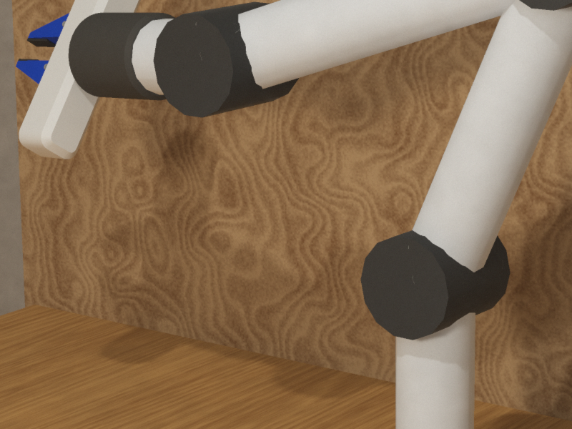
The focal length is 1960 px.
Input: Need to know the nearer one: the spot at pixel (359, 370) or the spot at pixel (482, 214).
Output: the spot at pixel (482, 214)
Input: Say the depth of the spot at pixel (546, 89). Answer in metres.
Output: roughly 1.16 metres
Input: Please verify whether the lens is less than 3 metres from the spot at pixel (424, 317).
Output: yes
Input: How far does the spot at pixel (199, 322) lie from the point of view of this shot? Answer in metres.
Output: roughly 1.64 metres
